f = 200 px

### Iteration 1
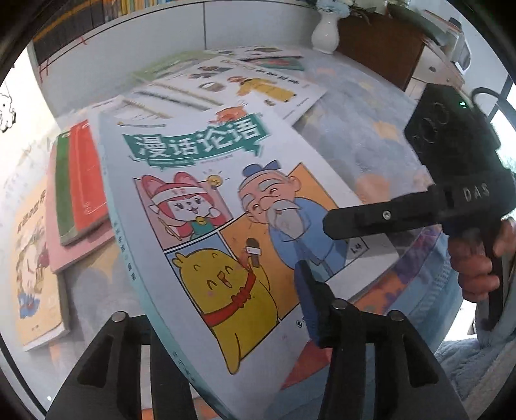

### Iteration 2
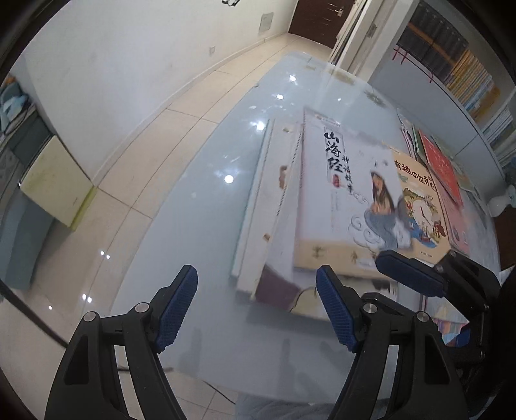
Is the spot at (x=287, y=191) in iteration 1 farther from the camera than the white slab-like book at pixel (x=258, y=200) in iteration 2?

No

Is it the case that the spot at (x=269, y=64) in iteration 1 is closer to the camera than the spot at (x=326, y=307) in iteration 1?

No

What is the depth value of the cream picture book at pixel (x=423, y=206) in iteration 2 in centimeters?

Approximately 25.0 cm

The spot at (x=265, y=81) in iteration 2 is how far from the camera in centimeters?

Approximately 31.4 cm

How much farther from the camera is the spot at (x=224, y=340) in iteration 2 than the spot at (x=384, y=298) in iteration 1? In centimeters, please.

2.5 cm

